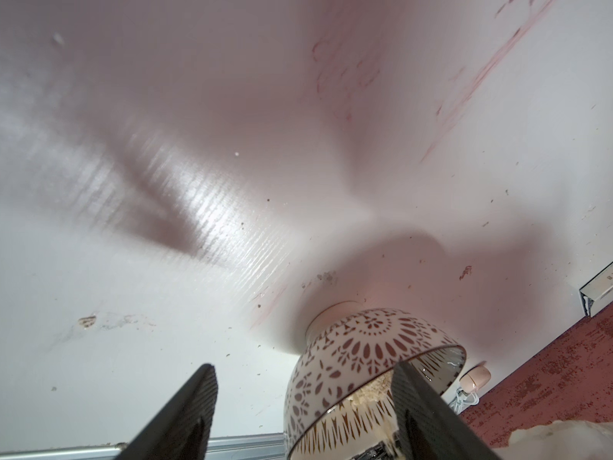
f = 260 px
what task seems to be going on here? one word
Grasping
What distance separates the point at [181, 34] from the camera?
about 7.3 cm
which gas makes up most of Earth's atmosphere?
nitrogen
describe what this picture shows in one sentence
Two dark gripper fingers are at a tipped white bowl with a brown floral pattern, on a scuffed white surface with reddish marks.
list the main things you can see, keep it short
patterned bowl, dark gripper fingers, white scuffed surface, reddish area at the side
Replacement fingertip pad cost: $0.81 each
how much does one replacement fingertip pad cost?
One replacement fingertip pad costs $0.81.
